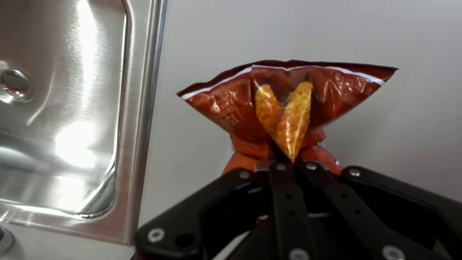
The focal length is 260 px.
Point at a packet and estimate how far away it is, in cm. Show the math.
Position in the image: (271, 99)
Edges: (286, 61), (287, 157)
Apparent size = sqrt((287 - 286)^2 + (157 - 61)^2) = 96 px
True size ≈ 5.4 cm
Distance = focal length * true size / apparent size = 260 * 5.4 / 96 = 14.6 cm
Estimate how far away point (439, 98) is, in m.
0.281
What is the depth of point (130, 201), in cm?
34.7
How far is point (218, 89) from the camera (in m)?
0.145
